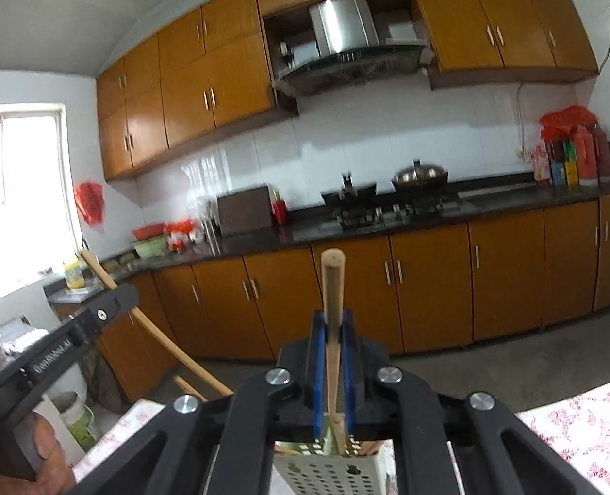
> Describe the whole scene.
A kitchen with brown cabinets, a dark countertop, a stove and a range hood fills the background. In the foreground, dark gripper arms are positioned around an upright wooden stick above a pale holder with holes in it. At the left, a hand is by another dark device, near a second wooden stick held at a slant.
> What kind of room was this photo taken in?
A kitchen
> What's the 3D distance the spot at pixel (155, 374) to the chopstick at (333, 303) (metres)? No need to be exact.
2.0m
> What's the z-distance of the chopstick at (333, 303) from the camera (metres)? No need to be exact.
0.1m
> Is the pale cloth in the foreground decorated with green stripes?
No, it has a pinkish-red floral pattern.
